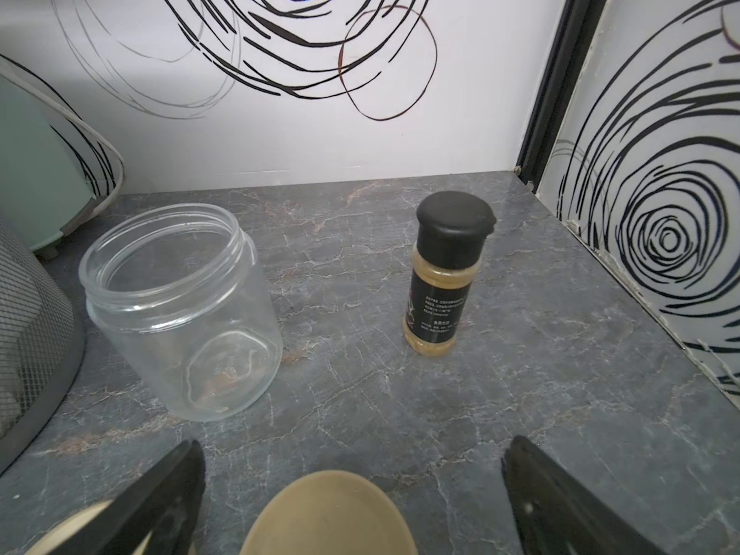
The side of the gripper that the small dark-capped spice shaker at <443, 279> is on is the right.
